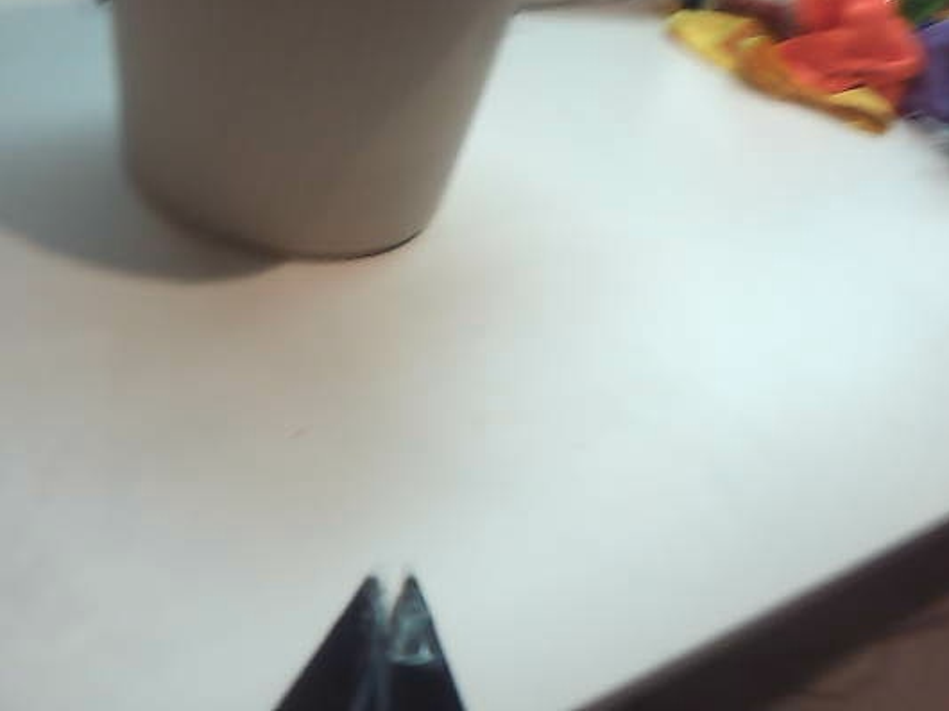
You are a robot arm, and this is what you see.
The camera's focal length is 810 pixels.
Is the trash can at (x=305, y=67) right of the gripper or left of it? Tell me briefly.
Left, I think.
